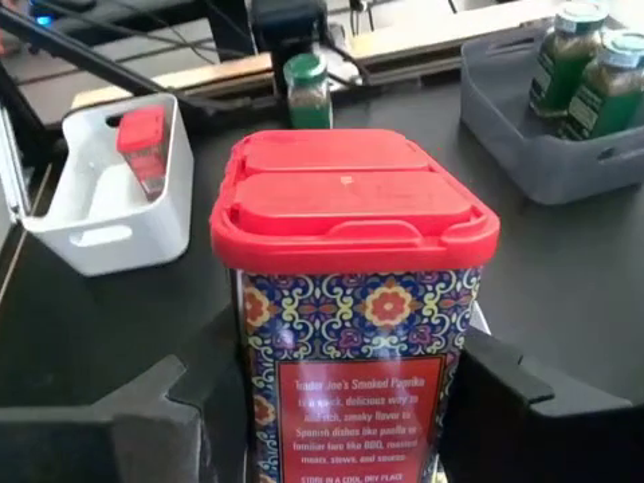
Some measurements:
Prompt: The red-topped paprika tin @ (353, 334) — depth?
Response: In camera coordinates, the red-topped paprika tin @ (353, 334) has a depth of 7.4 cm.

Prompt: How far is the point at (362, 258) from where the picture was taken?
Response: Along the camera's viewing axis, the point at (362, 258) is 6.7 cm out.

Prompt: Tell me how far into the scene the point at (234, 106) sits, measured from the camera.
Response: Relative to the camera, the point at (234, 106) sits at a depth of 57.0 cm.

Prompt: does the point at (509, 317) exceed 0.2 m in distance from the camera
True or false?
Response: True.

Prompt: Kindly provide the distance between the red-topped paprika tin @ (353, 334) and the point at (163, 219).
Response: distance from the red-topped paprika tin @ (353, 334) to the point at (163, 219) is roughly 35.2 cm

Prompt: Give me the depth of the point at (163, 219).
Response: Along the camera's viewing axis, the point at (163, 219) is 39.0 cm out.

